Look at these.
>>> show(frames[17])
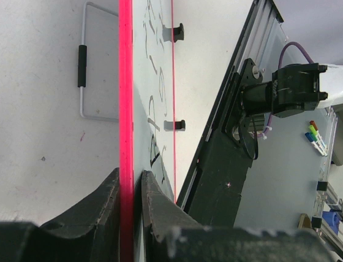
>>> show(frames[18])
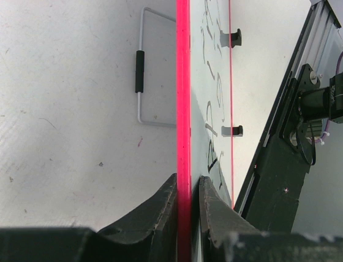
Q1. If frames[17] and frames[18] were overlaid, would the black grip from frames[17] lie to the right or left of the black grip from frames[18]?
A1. left

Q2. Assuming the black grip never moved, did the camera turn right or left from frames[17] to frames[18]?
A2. left

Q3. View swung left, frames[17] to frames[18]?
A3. yes

